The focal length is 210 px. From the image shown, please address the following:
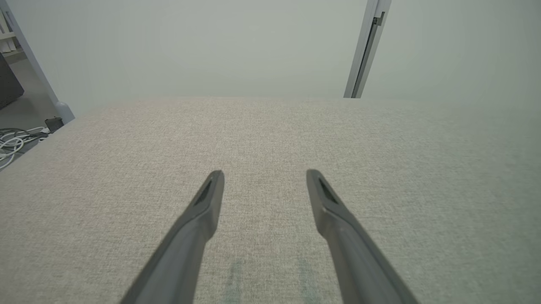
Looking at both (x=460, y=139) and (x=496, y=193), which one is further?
(x=460, y=139)

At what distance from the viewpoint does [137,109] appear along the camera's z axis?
0.359 meters

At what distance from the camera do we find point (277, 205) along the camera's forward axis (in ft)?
0.617

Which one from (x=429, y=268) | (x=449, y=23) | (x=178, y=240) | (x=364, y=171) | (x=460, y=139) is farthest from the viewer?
(x=449, y=23)

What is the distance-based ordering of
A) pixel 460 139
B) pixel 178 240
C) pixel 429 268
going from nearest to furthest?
1. pixel 178 240
2. pixel 429 268
3. pixel 460 139

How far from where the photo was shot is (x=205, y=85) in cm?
66.6

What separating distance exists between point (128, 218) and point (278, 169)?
14.6 centimetres

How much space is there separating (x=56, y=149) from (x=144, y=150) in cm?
13.4

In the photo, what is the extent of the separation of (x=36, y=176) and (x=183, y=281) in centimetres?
28.7

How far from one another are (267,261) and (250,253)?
1.4cm

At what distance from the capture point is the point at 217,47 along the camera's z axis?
0.597 metres

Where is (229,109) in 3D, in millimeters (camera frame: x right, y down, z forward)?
(-68, -90, 351)

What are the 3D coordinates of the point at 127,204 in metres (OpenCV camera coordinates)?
(-0.130, 0.039, 0.188)

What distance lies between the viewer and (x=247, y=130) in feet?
0.945

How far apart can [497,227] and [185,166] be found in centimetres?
30.4

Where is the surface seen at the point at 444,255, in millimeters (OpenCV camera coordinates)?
(137, 73, 157)

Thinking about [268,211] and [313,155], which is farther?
[313,155]

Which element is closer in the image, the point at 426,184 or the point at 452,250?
the point at 452,250

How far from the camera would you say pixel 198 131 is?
0.938ft

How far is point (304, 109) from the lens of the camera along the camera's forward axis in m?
0.352

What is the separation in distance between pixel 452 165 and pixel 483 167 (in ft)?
0.134

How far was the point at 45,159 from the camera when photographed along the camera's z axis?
24.8 centimetres

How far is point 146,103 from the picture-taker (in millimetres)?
380
